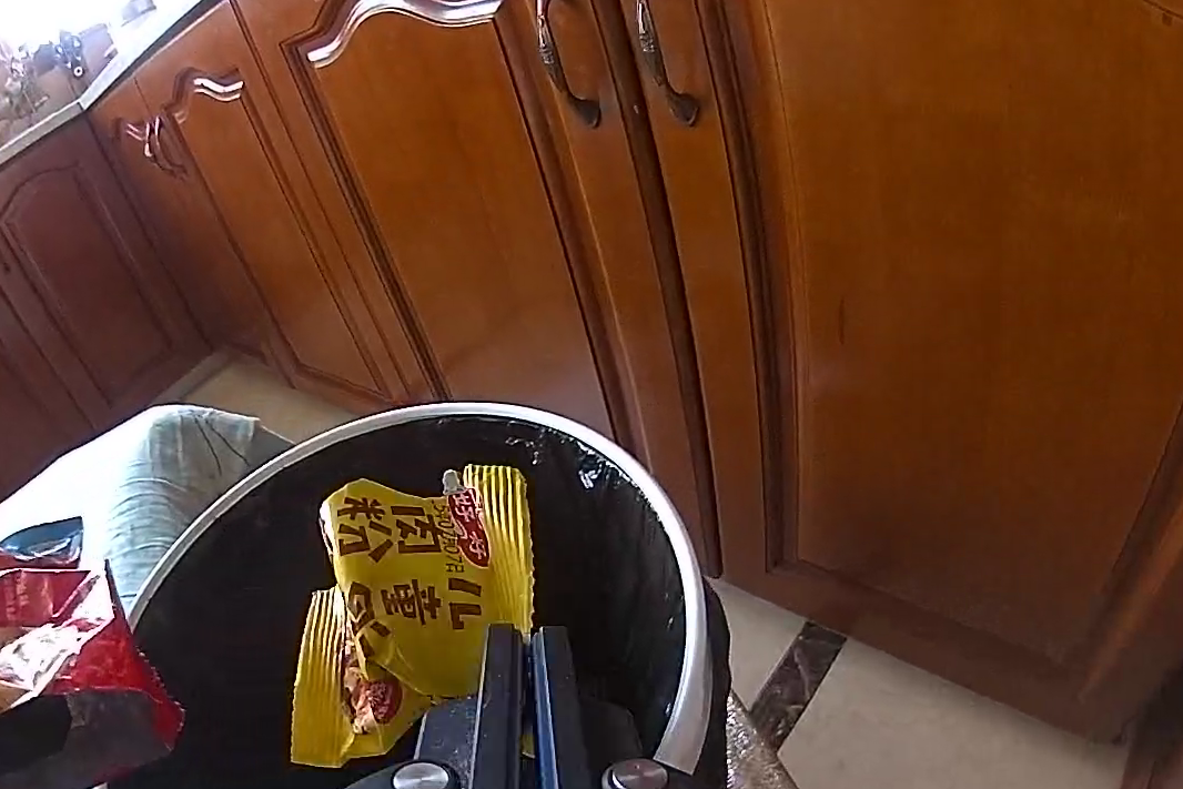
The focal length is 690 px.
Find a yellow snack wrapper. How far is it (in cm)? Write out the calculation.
Position in the image: (424, 568)
Opposite edges: (342, 596), (531, 573)
Span in the image = √((531 - 342)² + (596 - 573)²) = 190 px
Physical span ≈ 3.9 cm
Distance = focal length × physical span / span in the image = 690 × 3.9 / 190 = 14.2 cm
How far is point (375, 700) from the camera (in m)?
0.13
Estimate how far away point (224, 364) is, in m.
1.54
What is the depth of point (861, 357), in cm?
39.9
